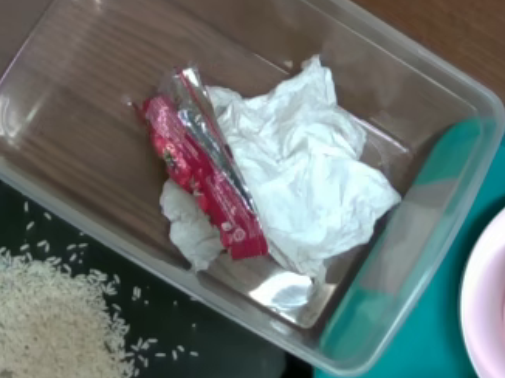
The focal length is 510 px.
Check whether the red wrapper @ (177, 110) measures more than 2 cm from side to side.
Yes.
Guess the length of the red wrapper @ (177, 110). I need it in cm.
About 12.3 cm.
